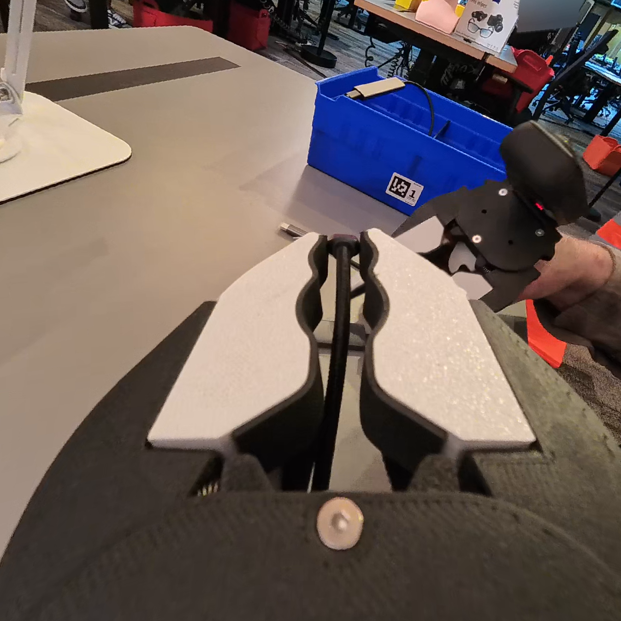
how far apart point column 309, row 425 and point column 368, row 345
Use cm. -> 2.0 centimetres
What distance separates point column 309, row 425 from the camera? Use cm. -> 7.7 centimetres
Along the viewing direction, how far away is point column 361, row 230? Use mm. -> 404 millimetres
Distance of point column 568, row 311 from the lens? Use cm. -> 32.3 centimetres
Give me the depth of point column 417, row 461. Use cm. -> 7.1 centimetres
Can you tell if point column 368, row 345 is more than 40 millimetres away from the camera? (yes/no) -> yes
